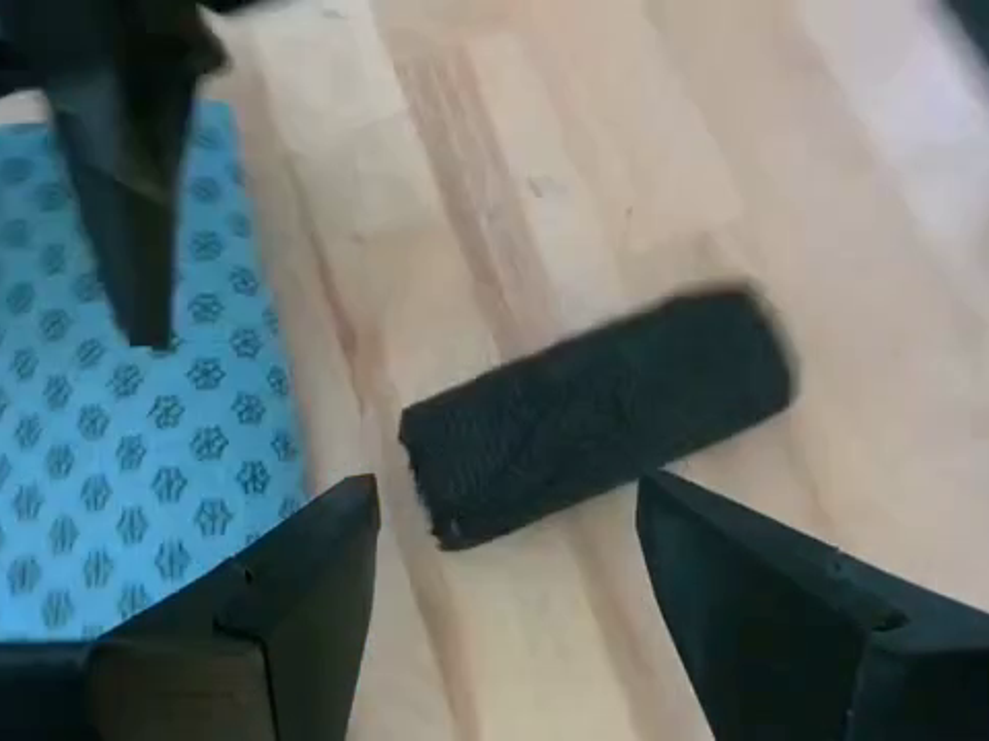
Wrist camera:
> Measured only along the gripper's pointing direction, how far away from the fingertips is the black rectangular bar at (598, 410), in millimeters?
about 77 millimeters
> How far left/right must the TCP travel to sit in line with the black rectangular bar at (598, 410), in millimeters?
right 32 millimeters
